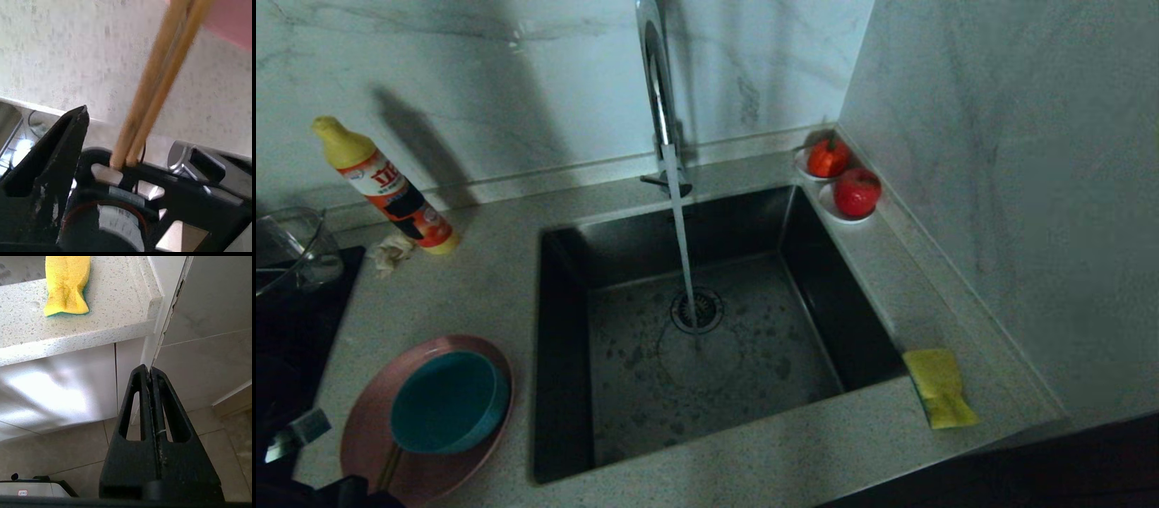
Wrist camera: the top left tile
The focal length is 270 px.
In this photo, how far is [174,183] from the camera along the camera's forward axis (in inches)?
11.43

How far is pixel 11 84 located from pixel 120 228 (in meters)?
0.151

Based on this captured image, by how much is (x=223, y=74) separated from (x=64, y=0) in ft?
0.332

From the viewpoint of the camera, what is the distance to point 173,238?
1.096 feet

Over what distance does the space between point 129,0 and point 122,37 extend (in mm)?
22

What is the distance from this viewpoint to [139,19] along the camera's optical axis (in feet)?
0.497

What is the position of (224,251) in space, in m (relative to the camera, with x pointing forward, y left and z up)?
(0.343, -0.132, -0.166)

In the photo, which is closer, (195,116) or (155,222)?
(195,116)

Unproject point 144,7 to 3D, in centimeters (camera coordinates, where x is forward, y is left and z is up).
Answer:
(14.6, -1.1, 6.3)

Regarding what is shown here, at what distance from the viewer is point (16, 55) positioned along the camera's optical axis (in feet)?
0.599

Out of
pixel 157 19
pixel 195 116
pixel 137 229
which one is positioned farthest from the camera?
pixel 137 229

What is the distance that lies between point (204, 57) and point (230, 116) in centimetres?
5.5

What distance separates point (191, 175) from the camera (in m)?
0.294

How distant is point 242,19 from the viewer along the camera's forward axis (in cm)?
13.8

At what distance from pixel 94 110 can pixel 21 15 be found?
77 millimetres

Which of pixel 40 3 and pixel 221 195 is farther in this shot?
pixel 221 195

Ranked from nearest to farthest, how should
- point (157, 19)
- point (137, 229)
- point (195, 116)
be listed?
point (157, 19), point (195, 116), point (137, 229)

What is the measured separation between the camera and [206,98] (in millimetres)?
184

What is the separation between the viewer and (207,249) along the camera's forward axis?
34.5 centimetres

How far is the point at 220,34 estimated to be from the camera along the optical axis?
147 millimetres

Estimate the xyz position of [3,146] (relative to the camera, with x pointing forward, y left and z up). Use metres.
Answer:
(0.918, 0.382, -0.064)

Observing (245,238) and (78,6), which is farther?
(245,238)

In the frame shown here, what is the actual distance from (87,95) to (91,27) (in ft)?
0.174
